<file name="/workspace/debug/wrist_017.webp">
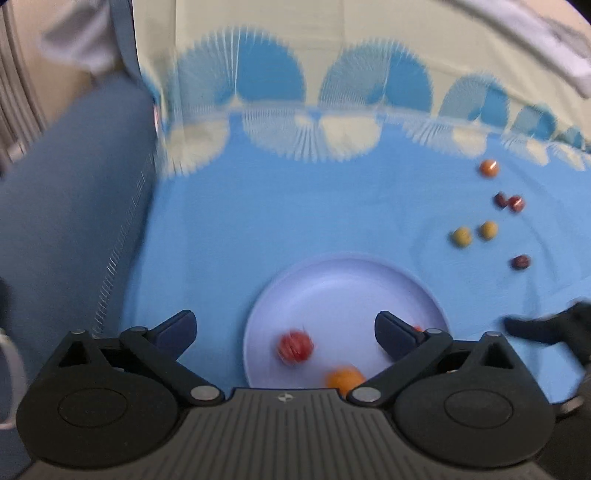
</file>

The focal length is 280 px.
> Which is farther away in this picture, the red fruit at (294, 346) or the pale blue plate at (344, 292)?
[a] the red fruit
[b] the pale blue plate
b
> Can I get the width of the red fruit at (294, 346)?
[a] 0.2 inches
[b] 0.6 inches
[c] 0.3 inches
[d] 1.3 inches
d
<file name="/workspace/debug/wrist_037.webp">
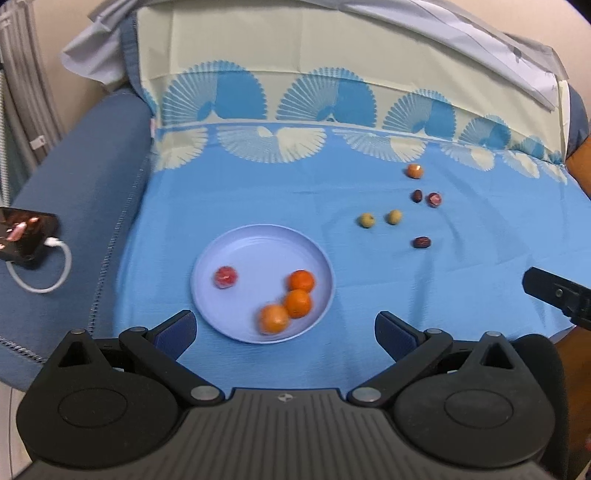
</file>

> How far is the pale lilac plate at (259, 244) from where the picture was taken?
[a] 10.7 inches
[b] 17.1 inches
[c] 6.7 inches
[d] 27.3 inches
b
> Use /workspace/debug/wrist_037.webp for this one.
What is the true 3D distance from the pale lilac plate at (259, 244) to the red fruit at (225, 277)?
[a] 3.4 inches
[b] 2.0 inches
a
